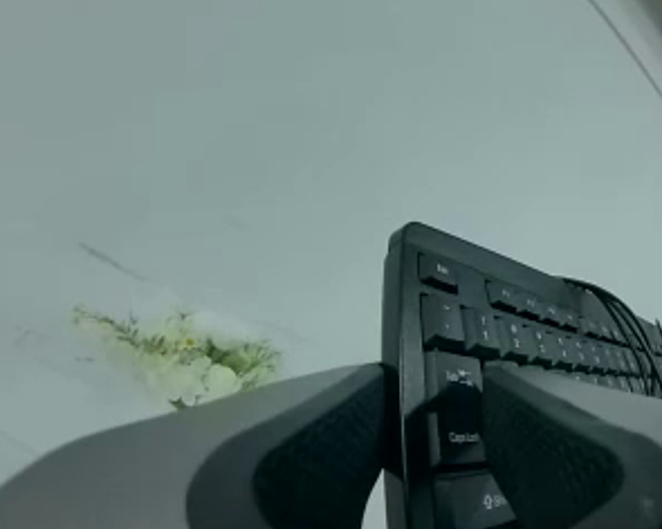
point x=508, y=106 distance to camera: 55 centimetres.
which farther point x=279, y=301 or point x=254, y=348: Point x=279, y=301.
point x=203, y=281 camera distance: 46 centimetres.
